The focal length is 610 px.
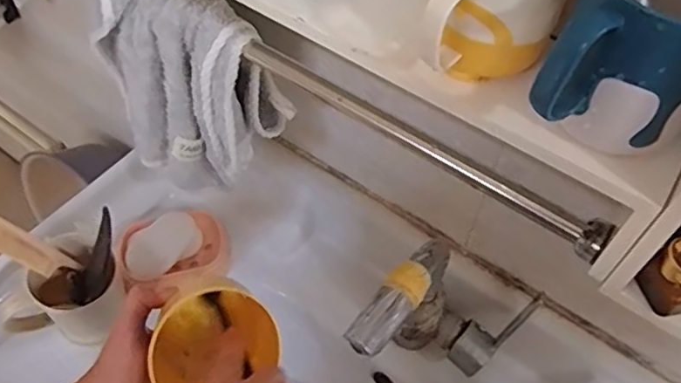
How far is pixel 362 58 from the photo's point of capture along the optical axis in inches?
16.09

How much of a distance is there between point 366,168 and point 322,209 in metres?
0.078

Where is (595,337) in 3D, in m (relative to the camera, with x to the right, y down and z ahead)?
(0.256, 0.145, 0.618)

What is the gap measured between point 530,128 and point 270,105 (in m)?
0.325

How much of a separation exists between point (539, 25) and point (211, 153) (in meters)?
0.368

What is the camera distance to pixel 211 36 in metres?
0.509

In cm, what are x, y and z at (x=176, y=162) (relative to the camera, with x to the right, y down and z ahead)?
(-16.4, -3.0, 61.9)

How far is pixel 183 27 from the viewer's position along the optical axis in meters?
0.520

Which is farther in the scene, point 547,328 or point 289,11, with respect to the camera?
point 547,328

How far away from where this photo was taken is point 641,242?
36.6cm

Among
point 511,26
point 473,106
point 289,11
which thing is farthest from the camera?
point 289,11

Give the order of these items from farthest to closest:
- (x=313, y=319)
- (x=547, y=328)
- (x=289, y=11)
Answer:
(x=313, y=319), (x=547, y=328), (x=289, y=11)

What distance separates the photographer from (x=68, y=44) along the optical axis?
49.70 inches

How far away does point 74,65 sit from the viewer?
1.300m

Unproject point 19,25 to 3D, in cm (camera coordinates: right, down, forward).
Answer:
(-67.5, -35.1, 129.0)

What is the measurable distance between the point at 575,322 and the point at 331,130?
12.64 inches

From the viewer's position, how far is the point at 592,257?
1.337ft

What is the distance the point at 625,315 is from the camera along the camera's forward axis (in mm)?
595

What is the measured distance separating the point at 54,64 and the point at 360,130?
95.1 cm

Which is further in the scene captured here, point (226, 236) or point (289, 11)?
point (226, 236)

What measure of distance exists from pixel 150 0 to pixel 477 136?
0.309 m

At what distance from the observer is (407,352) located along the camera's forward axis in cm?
69.2

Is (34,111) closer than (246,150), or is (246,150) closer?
(246,150)
